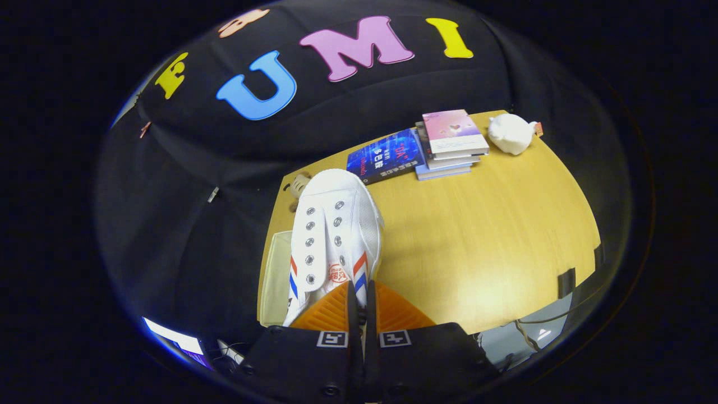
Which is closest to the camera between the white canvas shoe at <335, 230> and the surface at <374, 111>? the white canvas shoe at <335, 230>
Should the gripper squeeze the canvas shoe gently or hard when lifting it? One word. Gently
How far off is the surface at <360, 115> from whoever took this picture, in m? 0.692 m
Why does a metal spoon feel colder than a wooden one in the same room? Metal conducts heat away from your hand faster than wood does, so it feels colder at the same temperature.
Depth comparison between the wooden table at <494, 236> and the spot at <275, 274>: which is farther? the spot at <275, 274>
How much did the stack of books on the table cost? I can't tell the price of the books from a photo.
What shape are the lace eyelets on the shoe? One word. Round
